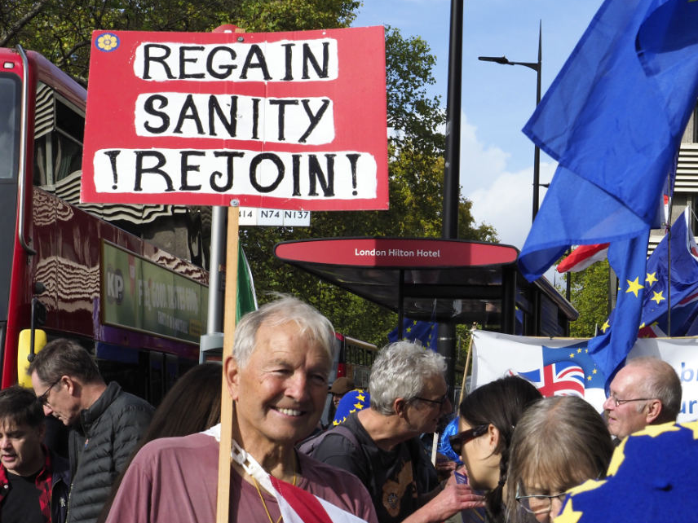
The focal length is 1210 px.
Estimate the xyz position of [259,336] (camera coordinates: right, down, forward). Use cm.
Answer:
(-23, 20, 317)

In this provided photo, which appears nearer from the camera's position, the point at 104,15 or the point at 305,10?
the point at 104,15

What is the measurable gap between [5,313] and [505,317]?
4.97 metres

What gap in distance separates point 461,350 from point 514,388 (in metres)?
52.1

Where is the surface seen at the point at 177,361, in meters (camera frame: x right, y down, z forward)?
(-1.93, 1.12, 13.59)

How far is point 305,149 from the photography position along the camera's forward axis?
12.4 ft

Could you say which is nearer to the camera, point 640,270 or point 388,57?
point 640,270

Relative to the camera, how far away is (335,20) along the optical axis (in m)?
31.2

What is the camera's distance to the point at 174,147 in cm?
371

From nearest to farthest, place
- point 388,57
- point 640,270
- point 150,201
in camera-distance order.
point 150,201 → point 640,270 → point 388,57

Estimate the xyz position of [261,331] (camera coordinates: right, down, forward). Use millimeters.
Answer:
(-229, 182, 3165)

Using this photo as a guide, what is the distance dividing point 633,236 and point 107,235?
743 cm

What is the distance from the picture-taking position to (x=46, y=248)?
977cm

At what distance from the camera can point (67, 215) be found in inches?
410

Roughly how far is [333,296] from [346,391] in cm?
2109

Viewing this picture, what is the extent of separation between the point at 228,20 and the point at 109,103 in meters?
17.9

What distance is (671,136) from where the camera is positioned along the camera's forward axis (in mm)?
4834

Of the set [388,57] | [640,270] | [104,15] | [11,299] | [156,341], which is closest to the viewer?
[640,270]

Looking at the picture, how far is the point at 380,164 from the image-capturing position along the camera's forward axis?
12.5 feet

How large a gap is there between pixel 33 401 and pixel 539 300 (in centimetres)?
941

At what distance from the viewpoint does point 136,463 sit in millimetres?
2968

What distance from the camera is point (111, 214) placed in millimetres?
11812

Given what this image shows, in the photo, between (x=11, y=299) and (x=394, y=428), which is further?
(x=11, y=299)
